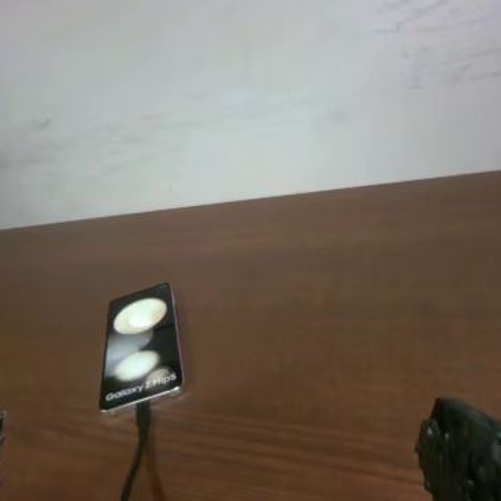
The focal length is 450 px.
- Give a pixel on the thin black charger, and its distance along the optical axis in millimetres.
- [142, 434], 330 mm
